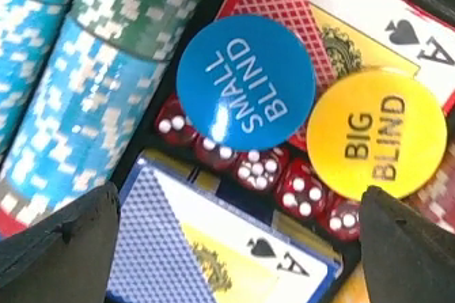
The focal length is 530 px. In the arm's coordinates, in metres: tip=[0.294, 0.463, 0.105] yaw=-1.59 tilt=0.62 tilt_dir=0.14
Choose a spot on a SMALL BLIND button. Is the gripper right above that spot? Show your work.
SMALL BLIND button: pixel (243, 80)
Spot straight below the gripper: (252, 150)
Offset right in the picture ≈ -0.003 m
Offset up in the picture ≈ 0.026 m
Picture right, in the arm's axes = (cos(yaw), sin(yaw)) = (cos(-1.59), sin(-1.59)) = (-0.019, -1.000)
Picture up, in the arm's axes = (-sin(yaw), cos(yaw)) = (1.000, -0.019)
Move = offset right * picture right + offset up * picture up = -0.003 * (-0.019, -1.000) + 0.026 * (1.000, -0.019) = (0.026, 0.003) m
Target = tip + move = (0.294, 0.463) + (0.026, 0.003) = (0.320, 0.466) m
Length of the move = sqrt(0.026^2 + 0.003^2) = 0.026 m
Lined up (within 0.02 m)? 0.026 >= 0.02, so no
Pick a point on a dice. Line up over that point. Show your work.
Dice: pixel (275, 173)
Spot straight below the gripper: (252, 150)
Offset right in the picture ≈ 0.008 m
Offset up in the picture ≈ -0.011 m
Picture right, in the arm's axes = (cos(yaw), sin(yaw)) = (cos(-1.59), sin(-1.59)) = (-0.019, -1.000)
Picture up, in the arm's axes = (-sin(yaw), cos(yaw)) = (1.000, -0.019)
Move = offset right * picture right + offset up * picture up = 0.008 * (-0.019, -1.000) + (-0.011) * (1.000, -0.019) = (-0.011, -0.008) m
Target = tip + move = (0.294, 0.463) + (-0.011, -0.008) = (0.283, 0.455) m
Length of the move = sqrt((-0.011)^2 + (-0.008)^2) = 0.014 m
Lined up before the move (within 0.02 m)? 0.014 < 0.02, so yes
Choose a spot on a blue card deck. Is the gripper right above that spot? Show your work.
Blue card deck: pixel (215, 275)
Spot straight below the gripper: (252, 150)
Offset right in the picture ≈ -0.016 m
Offset up in the picture ≈ -0.054 m
Picture right, in the arm's axes = (cos(yaw), sin(yaw)) = (cos(-1.59), sin(-1.59)) = (-0.019, -1.000)
Picture up, in the arm's axes = (-sin(yaw), cos(yaw)) = (1.000, -0.019)
Move = offset right * picture right + offset up * picture up = -0.016 * (-0.019, -1.000) + (-0.054) * (1.000, -0.019) = (-0.054, 0.017) m
Target = tip + move = (0.294, 0.463) + (-0.054, 0.017) = (0.240, 0.480) m
Length of the move = sqrt((-0.054)^2 + 0.017^2) = 0.057 m
Lined up (within 0.02 m)? 0.057 >= 0.02, so no
